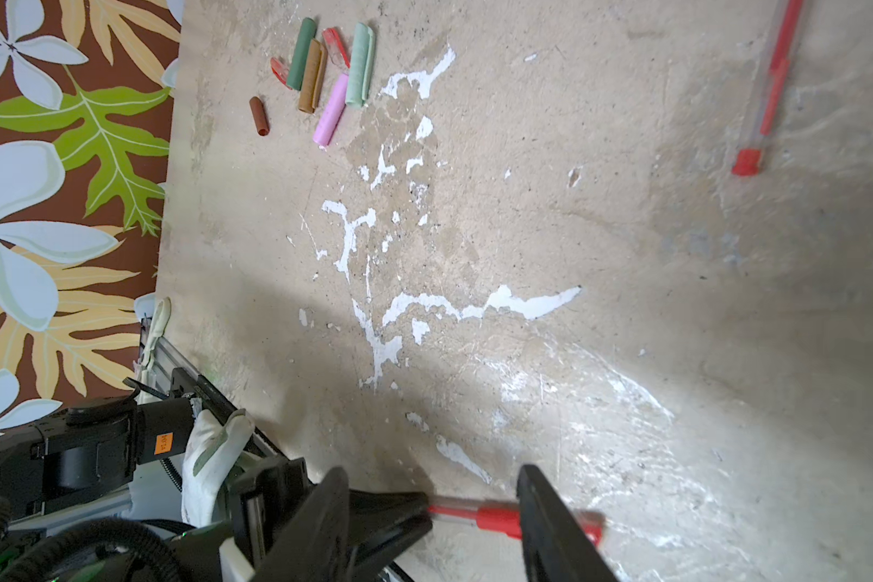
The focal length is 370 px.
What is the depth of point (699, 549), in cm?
14.8
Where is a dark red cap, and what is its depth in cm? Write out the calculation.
Location: (259, 117)
Edge pixels: (254, 97), (265, 135)
Apparent size = √((265 − 254)² + (135 − 97)²) = 40 px
Physical size ≈ 4.4 cm
Depth = focal length × physical size / apparent size = 370 × 4.4 / 40 = 40.7 cm
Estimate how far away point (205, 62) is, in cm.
51.3
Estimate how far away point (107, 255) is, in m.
0.602
